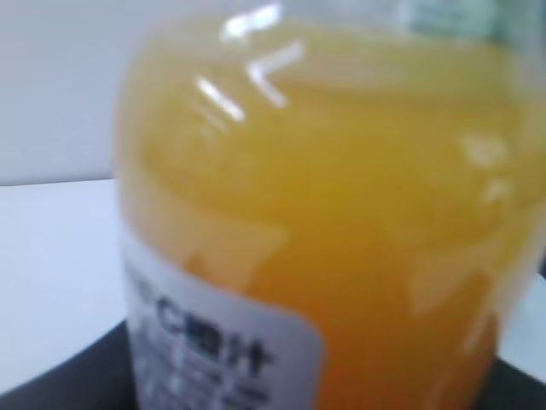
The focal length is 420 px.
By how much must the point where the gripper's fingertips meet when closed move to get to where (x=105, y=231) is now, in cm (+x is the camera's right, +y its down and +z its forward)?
(-9.3, -1.2, 10.4)

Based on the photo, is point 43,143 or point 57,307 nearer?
point 57,307

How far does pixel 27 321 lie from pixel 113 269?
4.2cm

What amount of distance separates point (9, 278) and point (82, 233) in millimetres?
40

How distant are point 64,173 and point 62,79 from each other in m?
0.059

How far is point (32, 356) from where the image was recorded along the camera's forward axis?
15.6 centimetres

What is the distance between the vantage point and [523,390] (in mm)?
67

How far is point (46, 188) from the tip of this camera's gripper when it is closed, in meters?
0.189

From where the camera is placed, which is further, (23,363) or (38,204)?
(38,204)

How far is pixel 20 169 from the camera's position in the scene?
25.5 centimetres

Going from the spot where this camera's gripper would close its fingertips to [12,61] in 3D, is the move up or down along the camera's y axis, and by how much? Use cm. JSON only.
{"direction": "up", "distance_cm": 10.3}

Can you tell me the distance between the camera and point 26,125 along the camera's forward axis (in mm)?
249

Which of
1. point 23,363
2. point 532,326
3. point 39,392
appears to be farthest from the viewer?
point 532,326

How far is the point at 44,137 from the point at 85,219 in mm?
65

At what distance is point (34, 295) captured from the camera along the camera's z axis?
181 millimetres

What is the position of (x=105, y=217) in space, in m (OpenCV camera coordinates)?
(-0.095, 0.013, 0.234)

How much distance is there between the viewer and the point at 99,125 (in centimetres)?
26.5

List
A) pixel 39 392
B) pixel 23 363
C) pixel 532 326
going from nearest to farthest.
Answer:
pixel 39 392
pixel 23 363
pixel 532 326

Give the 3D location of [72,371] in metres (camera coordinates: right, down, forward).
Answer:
(-0.035, 0.031, 0.073)

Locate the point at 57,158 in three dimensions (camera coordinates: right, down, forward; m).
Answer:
(-0.136, -0.022, 0.262)

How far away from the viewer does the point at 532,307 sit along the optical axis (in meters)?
0.218

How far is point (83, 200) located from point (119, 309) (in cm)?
8.8

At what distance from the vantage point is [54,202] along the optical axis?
238 millimetres

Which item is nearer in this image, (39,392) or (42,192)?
(39,392)

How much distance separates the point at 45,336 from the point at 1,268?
4.8cm

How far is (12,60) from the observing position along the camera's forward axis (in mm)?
226

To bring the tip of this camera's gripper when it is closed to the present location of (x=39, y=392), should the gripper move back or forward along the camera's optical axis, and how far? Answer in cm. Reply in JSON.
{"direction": "back", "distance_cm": 5.5}
